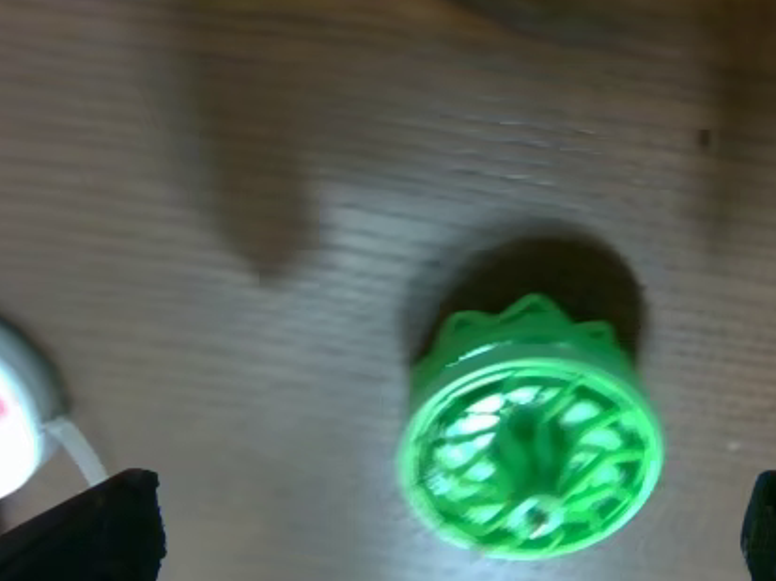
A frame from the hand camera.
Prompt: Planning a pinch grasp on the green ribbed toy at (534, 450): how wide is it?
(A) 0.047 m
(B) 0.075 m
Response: A

